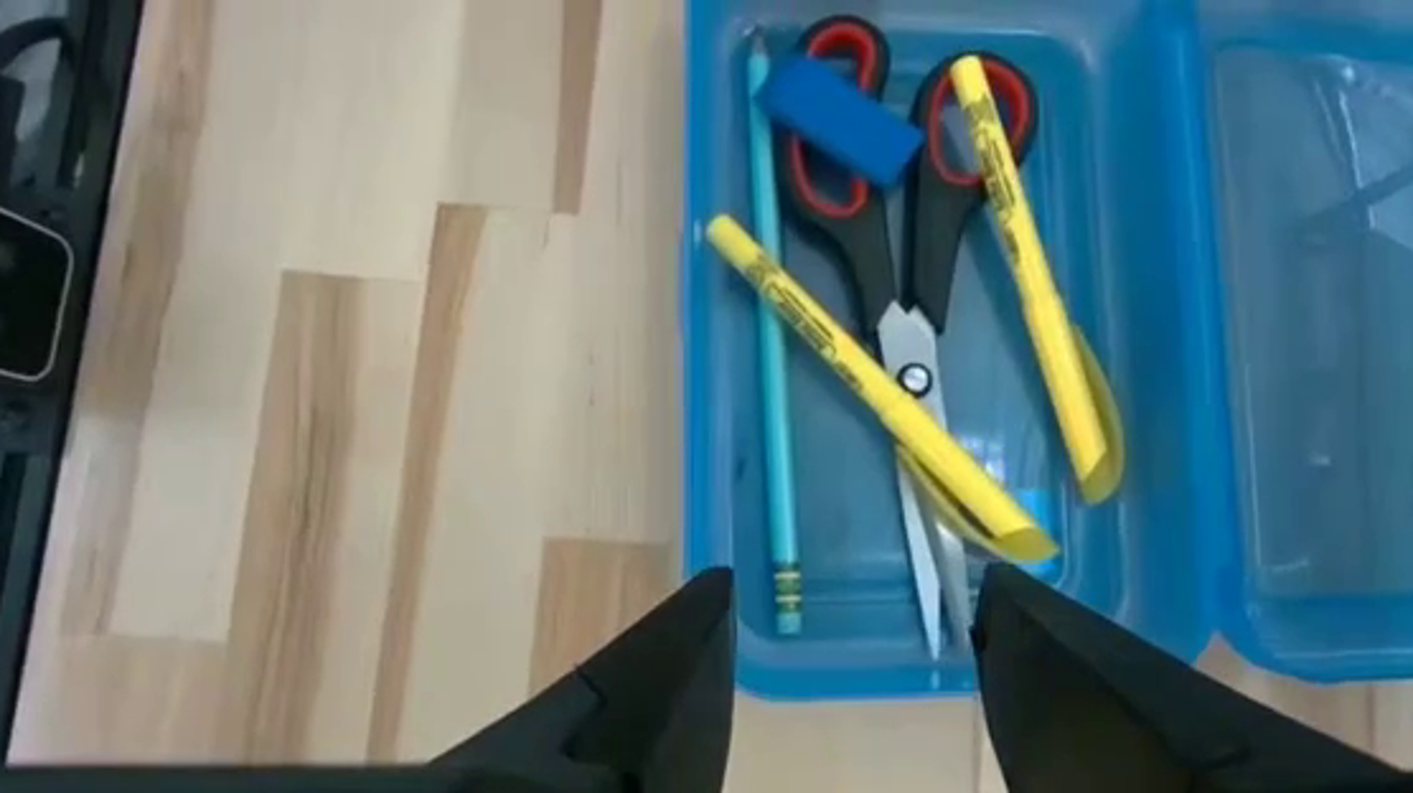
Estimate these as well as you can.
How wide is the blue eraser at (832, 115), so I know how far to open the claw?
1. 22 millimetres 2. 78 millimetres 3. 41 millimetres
1. 22 millimetres
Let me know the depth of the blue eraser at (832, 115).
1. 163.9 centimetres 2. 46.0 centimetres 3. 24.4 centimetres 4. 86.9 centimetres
3. 24.4 centimetres
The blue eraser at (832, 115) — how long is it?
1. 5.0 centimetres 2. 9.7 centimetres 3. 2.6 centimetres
1. 5.0 centimetres
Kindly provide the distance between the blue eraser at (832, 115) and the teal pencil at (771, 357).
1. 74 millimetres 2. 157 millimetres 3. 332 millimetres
1. 74 millimetres
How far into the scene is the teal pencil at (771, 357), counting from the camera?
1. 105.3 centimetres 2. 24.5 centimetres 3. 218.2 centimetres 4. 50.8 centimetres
2. 24.5 centimetres
